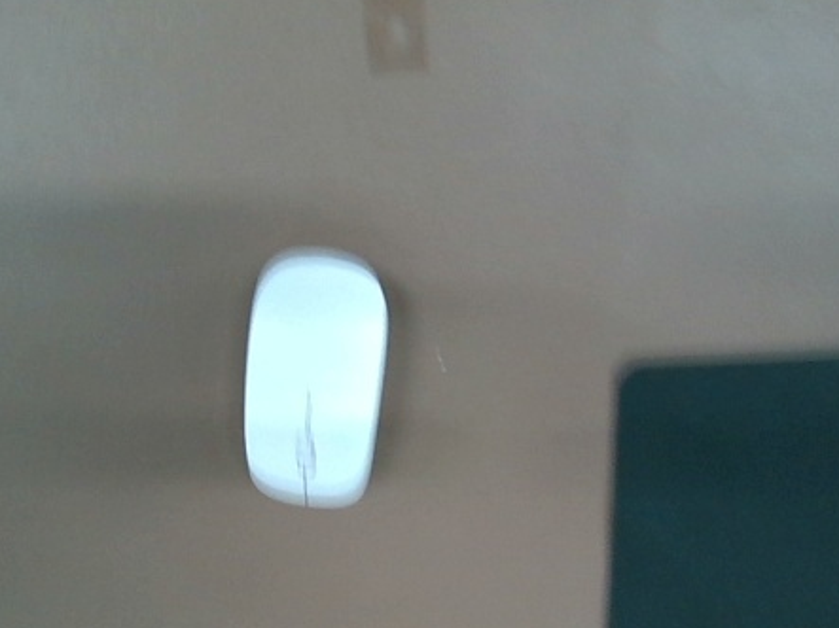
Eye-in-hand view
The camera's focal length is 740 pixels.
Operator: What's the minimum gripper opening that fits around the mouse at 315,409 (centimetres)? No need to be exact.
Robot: roughly 6 centimetres
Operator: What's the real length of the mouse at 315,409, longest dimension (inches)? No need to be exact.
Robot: 5 inches.
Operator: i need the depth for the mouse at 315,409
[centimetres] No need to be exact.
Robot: I'd estimate 33 centimetres.
